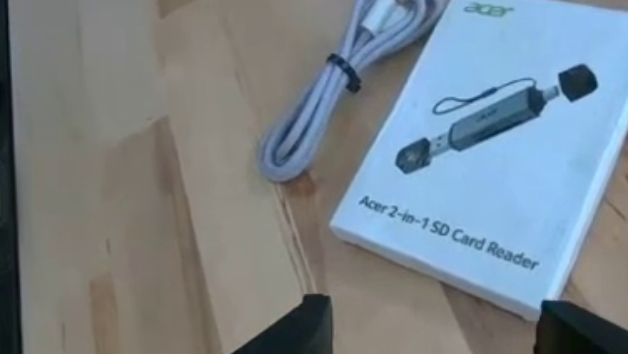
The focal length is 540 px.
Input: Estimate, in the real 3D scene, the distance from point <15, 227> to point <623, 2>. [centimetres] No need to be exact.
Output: 30 cm
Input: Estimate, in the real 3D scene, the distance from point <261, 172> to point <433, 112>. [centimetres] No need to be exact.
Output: 8 cm
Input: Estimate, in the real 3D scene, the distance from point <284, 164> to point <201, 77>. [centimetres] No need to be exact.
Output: 9 cm
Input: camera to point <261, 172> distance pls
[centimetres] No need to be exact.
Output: 25 cm
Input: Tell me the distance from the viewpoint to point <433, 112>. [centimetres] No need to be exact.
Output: 20 cm
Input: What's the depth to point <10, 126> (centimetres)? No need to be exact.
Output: 34 cm
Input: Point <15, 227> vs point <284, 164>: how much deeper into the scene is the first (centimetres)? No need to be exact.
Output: 6 cm
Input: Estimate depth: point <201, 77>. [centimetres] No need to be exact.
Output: 29 cm
